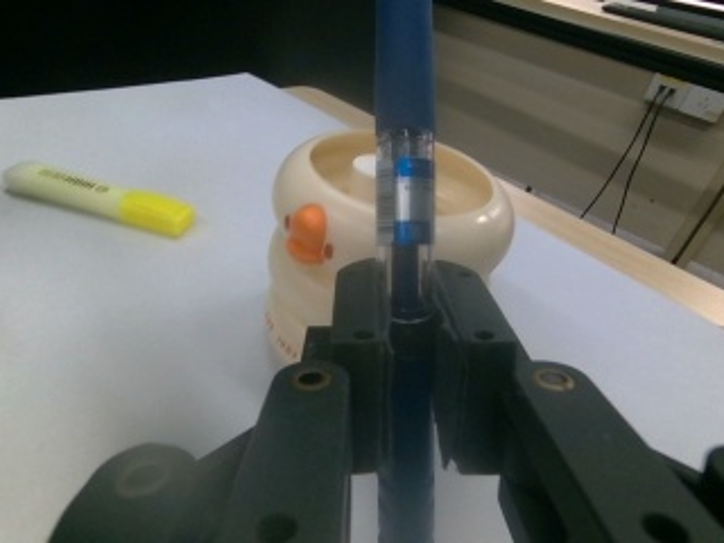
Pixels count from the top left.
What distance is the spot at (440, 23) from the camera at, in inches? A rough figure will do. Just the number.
60
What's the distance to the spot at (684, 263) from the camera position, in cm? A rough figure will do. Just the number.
134
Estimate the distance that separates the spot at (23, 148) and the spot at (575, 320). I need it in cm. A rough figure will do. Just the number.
41
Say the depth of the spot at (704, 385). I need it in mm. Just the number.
276
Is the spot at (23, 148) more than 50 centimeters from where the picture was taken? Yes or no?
No.
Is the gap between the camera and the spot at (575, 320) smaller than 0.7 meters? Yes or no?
Yes.
